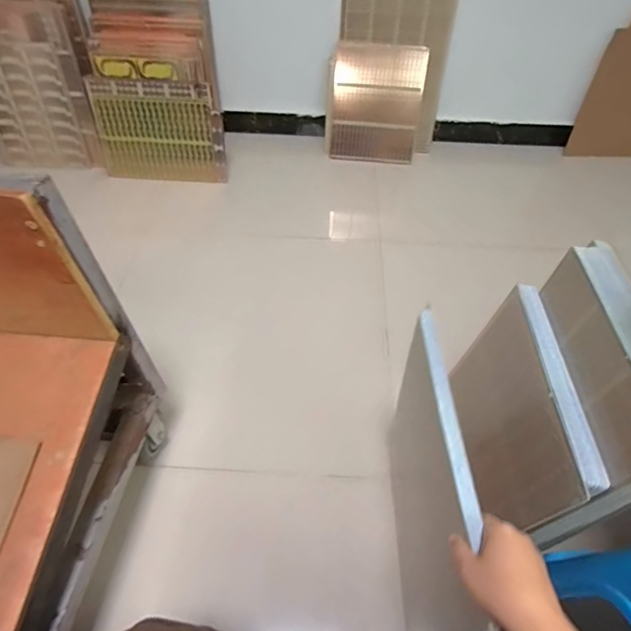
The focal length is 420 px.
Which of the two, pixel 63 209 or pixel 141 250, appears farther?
pixel 141 250

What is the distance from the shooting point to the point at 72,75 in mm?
1411

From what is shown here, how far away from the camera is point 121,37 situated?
1446 millimetres

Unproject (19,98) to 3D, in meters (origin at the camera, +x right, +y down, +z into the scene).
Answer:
(-1.024, -0.751, 1.460)

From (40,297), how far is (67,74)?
122.9cm

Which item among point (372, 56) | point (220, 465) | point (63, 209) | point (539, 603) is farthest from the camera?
point (372, 56)

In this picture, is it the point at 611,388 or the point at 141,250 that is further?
the point at 141,250

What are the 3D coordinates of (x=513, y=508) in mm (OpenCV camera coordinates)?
(296, 289, 631)

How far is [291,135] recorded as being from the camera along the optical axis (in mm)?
1758

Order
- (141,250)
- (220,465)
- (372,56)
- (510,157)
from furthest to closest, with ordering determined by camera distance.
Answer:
(510,157) > (372,56) > (141,250) > (220,465)

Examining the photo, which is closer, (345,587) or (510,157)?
(345,587)

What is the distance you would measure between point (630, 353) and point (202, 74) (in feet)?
4.773

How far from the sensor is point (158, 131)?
147.0 cm

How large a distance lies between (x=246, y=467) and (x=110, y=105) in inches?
49.96

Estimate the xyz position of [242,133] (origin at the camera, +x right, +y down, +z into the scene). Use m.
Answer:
(-0.310, -0.770, 1.779)

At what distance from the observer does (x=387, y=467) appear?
0.927m

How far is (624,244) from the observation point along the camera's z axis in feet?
5.177

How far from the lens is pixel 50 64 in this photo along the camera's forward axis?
139.9 cm

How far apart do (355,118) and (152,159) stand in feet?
2.585

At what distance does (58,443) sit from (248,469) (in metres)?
0.440

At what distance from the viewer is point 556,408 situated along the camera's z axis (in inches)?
22.53

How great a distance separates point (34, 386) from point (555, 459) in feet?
2.408

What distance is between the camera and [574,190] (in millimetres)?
1713
